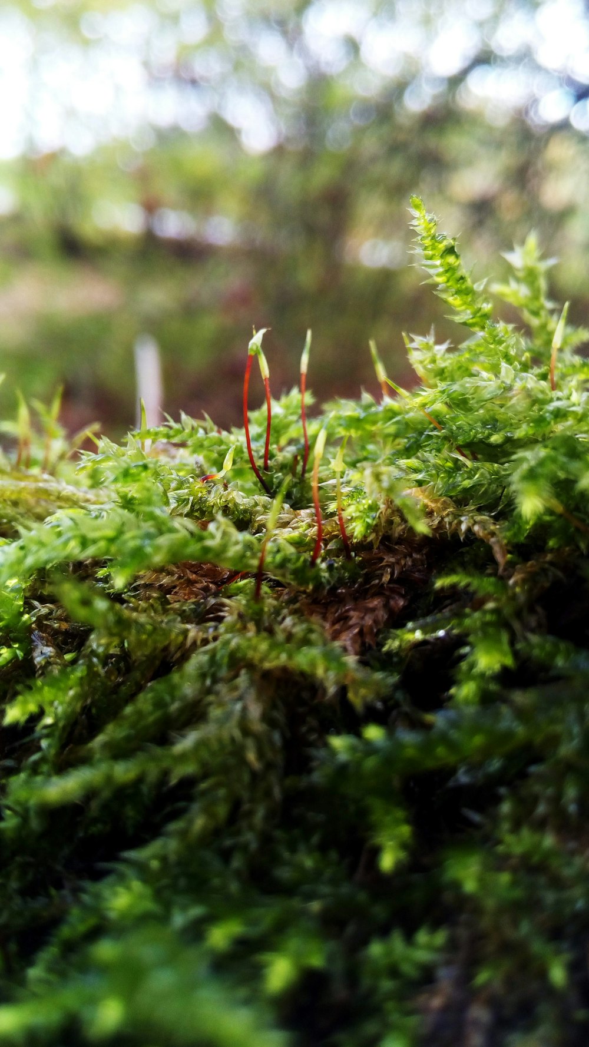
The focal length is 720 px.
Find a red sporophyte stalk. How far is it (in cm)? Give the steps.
Position in the image: (245, 393)
Edge pixels: (254, 336), (266, 493)
Size in the image = sqrt((266 - 254)**2 + (493 - 336)**2) = 157 px
Real size ~ 1.6 cm
Distance from the camera = focal length * real size / size in the image = 720 * 1.6 / 157 = 7.3 cm
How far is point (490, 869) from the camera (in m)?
0.050
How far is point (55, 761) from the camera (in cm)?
5.9
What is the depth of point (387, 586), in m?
0.066
